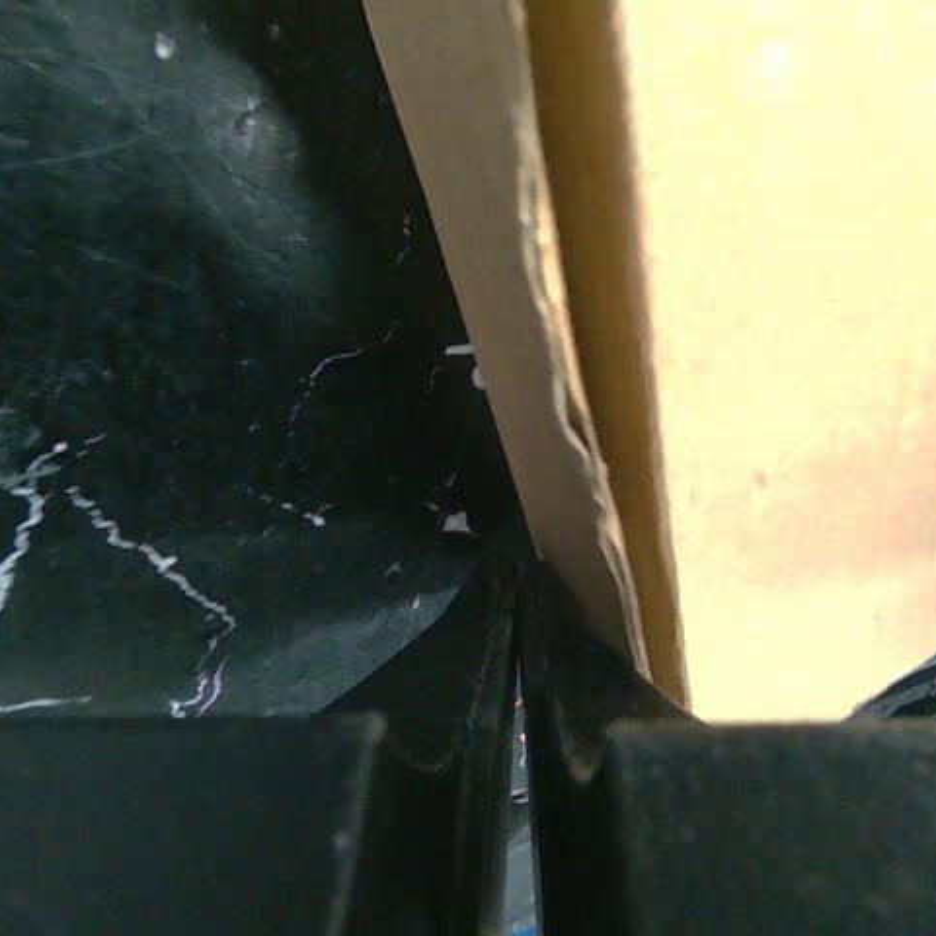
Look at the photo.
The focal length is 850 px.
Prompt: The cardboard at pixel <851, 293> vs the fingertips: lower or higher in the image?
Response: The cardboard at pixel <851, 293> is higher in the image.

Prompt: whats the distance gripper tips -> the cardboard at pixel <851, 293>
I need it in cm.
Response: 8.8 centimeters away.

